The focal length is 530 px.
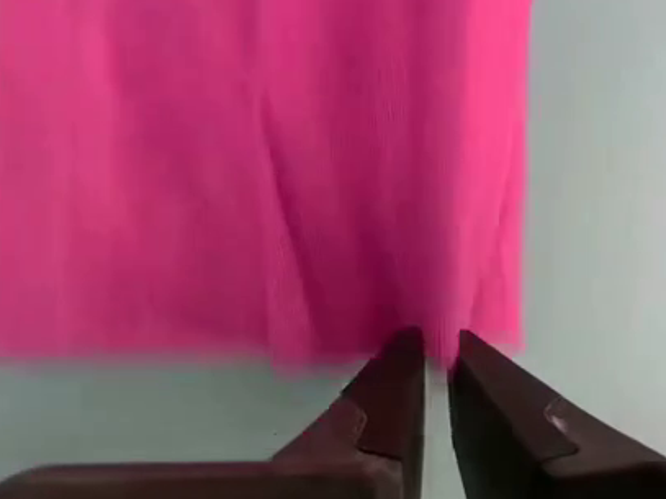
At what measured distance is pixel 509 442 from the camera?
0.209ft

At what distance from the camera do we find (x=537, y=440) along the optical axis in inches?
2.35

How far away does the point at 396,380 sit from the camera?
7.9 cm

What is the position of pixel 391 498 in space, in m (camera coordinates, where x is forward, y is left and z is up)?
(0.041, -0.005, -0.020)

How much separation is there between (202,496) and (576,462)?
40 millimetres

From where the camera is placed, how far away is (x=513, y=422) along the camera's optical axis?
0.064m

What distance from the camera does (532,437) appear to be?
6.1 centimetres

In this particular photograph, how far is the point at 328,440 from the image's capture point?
0.205ft

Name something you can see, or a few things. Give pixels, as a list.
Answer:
- flat pink towel (251, 159)

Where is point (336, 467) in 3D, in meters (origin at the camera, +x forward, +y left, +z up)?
(0.036, 0.000, -0.015)

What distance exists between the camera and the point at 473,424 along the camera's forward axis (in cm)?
8.0

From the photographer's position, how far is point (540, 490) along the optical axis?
0.180ft

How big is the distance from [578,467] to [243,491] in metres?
0.037
